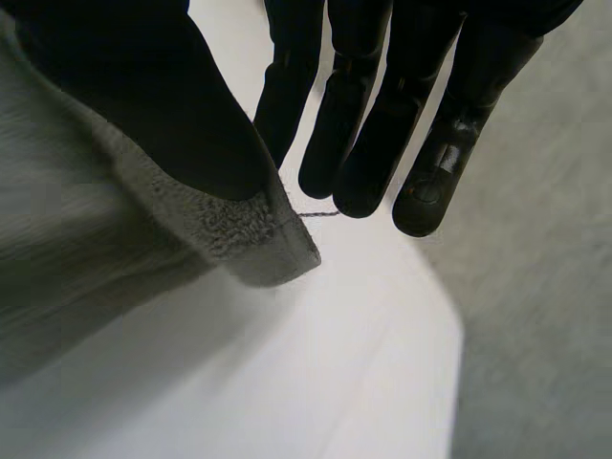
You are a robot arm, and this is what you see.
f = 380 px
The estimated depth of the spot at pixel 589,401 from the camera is 551 millimetres.
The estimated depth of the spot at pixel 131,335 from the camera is 182 millimetres.
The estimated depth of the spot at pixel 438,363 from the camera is 438 millimetres.
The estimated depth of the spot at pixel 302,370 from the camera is 256 millimetres.
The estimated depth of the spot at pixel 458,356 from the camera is 504 millimetres.
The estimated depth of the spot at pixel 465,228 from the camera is 567 millimetres.
